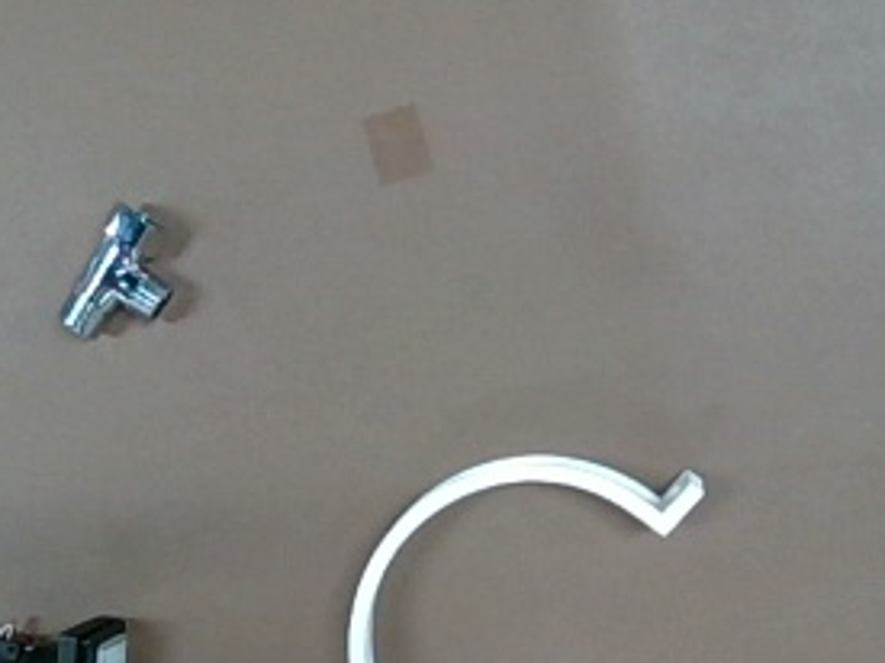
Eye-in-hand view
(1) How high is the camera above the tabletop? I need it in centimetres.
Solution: 53.4 centimetres
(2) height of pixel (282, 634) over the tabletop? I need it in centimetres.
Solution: 0.0 centimetres
